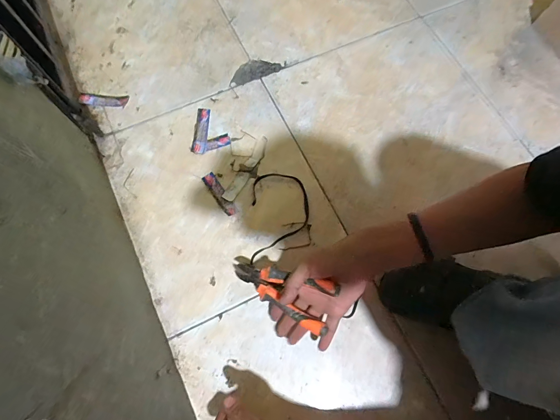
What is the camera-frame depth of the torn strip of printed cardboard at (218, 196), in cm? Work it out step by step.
Edge pixels: (206, 174), (233, 215)
Actual size across the view ≈ 8.8 cm
Apparent size = √((233 − 206)² + (215 − 174)²) = 49 px
Focal length ≈ 320 px
Depth = focal length × actual size ÷ apparent size = 320 × 8.8 ÷ 49 = 57.5 cm
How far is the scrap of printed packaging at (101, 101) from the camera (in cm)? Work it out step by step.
Edge pixels: (78, 98), (128, 101)
Actual size across the view ≈ 10.0 cm
Apparent size = √((128 − 78)² + (101 − 98)²) = 50 px
Depth = focal length × actual size ÷ apparent size = 320 × 10.0 ÷ 50 = 64.0 cm
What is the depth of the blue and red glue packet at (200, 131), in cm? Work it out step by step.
Edge pixels: (204, 108), (197, 154)
Actual size across the view ≈ 9.1 cm
Apparent size = √((204 − 197)² + (154 − 108)²) = 47 px
Depth = focal length × actual size ÷ apparent size = 320 × 9.1 ÷ 47 = 62.0 cm
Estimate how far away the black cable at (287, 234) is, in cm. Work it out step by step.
Edge pixels: (255, 178), (252, 263)
Actual size across the view ≈ 15.0 cm
Apparent size = √((255 − 252)² + (263 − 178)²) = 85 px
Depth = focal length × actual size ÷ apparent size = 320 × 15.0 ÷ 85 = 56.5 cm
